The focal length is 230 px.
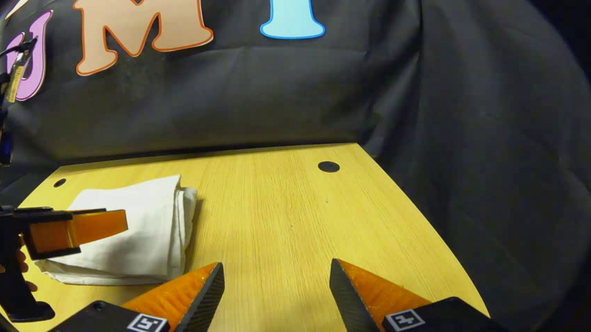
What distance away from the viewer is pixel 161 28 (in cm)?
36.4

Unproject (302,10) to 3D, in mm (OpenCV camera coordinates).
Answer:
(32, -453, 444)

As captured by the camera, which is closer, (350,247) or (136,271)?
(136,271)

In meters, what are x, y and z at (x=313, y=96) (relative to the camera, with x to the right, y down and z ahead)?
(0.052, -0.213, 0.578)

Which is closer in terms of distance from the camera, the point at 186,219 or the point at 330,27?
the point at 186,219

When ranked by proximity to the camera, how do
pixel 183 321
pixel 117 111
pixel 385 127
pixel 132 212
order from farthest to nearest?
pixel 385 127, pixel 117 111, pixel 132 212, pixel 183 321

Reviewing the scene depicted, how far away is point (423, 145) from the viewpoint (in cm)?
72.5

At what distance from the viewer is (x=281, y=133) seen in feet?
2.041

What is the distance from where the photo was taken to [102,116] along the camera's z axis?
16.72 inches

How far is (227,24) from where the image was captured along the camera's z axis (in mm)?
421

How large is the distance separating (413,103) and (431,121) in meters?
0.095

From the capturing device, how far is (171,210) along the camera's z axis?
1.065ft

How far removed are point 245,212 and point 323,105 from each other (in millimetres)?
389

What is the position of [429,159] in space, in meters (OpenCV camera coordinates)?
(0.493, -0.033, 0.717)

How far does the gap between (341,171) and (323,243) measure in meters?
0.262

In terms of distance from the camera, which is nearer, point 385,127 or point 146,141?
point 146,141

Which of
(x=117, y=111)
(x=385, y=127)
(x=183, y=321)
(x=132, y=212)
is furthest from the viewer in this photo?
(x=385, y=127)

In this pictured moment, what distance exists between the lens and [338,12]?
1.521ft

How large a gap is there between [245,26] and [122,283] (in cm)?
64.9

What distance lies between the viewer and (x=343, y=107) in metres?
0.621

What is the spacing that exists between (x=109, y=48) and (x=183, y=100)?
0.275 meters

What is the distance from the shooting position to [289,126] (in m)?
0.615

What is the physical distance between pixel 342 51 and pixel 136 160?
0.712m
